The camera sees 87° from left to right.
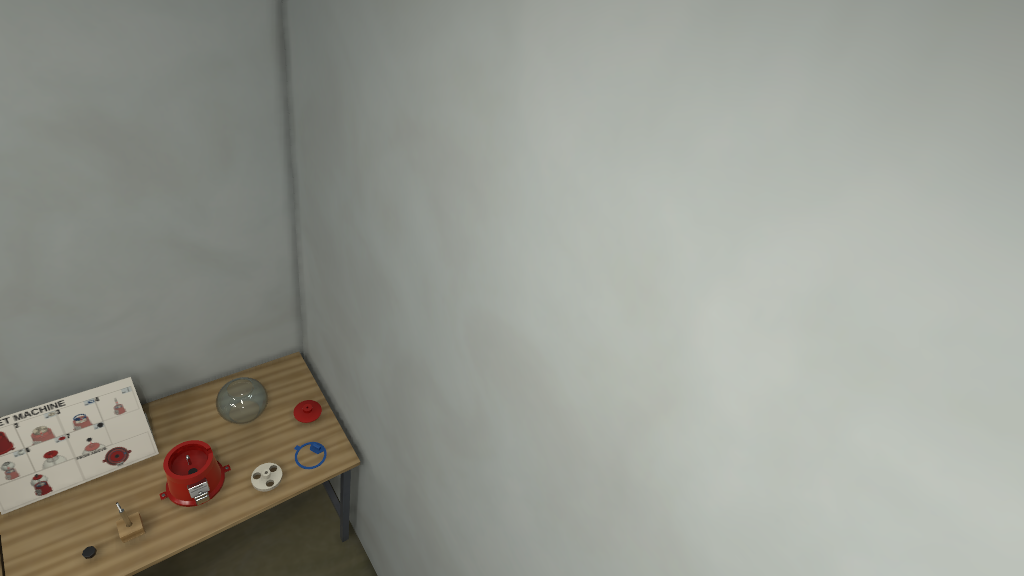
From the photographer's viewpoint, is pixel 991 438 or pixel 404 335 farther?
pixel 404 335

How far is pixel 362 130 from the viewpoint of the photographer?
1.258 m

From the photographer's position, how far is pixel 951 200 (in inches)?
16.89

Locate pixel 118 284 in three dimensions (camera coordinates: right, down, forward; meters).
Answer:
(-1.210, -0.011, 1.668)

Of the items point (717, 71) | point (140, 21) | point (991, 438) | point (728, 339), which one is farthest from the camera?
point (140, 21)

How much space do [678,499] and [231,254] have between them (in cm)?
165.0

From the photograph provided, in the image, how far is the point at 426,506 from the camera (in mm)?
1643

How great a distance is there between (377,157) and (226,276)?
0.977 m

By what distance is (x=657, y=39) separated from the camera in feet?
1.947

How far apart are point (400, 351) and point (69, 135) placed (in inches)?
38.35

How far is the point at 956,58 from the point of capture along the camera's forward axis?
40.3cm

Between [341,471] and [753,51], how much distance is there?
1936mm

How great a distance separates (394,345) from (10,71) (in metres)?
1.052

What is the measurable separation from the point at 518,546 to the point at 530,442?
12.97 inches

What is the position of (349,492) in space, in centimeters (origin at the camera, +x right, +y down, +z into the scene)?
(-66.7, 83.9, 222.5)

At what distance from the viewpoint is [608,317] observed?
0.778 m

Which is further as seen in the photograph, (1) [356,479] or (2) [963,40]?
(1) [356,479]

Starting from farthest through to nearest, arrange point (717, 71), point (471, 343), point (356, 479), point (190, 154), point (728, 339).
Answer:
point (356, 479), point (190, 154), point (471, 343), point (728, 339), point (717, 71)

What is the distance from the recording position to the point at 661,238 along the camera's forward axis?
0.664 meters

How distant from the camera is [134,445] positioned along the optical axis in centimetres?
184.4

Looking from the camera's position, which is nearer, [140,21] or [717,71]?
[717,71]

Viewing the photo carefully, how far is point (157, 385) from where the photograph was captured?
2.010m

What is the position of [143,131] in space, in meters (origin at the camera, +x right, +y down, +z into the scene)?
(-0.976, -0.415, 1.436)
